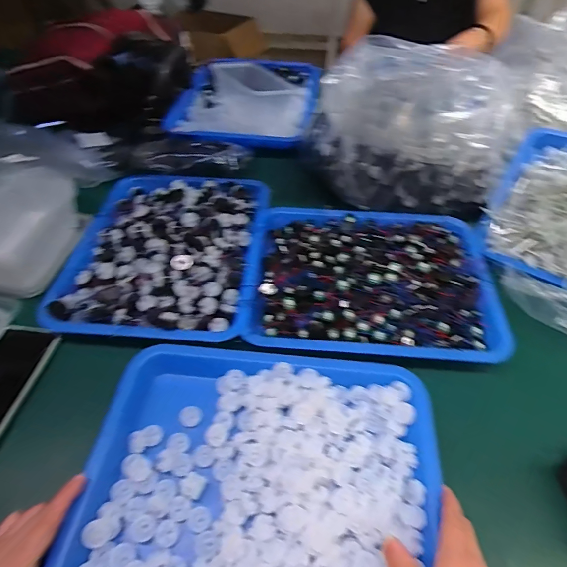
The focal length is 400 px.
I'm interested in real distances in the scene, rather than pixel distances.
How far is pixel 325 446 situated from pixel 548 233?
41.9 cm

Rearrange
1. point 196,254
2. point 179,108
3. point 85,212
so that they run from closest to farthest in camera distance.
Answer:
point 196,254, point 85,212, point 179,108

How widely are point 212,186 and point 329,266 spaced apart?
229 millimetres

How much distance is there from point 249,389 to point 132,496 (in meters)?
0.145

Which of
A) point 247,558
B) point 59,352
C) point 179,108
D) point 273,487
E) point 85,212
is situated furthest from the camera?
point 179,108

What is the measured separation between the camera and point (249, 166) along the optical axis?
0.659m

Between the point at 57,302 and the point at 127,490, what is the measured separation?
0.226 meters

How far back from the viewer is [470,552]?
0.305 metres

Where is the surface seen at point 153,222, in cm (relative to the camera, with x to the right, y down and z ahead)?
(-18.3, -8.6, 55.7)

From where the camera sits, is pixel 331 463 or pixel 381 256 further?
pixel 381 256

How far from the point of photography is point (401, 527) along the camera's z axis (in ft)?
1.129

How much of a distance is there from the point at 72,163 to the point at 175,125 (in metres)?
0.223

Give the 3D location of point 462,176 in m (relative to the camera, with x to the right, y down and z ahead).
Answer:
(0.272, -0.163, 0.601)

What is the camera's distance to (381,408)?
41.7 centimetres

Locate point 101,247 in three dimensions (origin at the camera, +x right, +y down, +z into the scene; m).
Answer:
(-0.242, -0.048, 0.526)

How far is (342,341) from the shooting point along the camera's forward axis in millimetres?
466

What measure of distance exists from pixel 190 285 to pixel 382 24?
1.138 m

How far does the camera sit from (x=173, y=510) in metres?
0.362

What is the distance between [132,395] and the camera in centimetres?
40.9

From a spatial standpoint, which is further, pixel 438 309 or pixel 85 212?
pixel 85 212

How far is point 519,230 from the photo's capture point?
56.1cm

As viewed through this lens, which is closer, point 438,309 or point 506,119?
point 438,309

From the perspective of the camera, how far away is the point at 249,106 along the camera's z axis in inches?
30.97
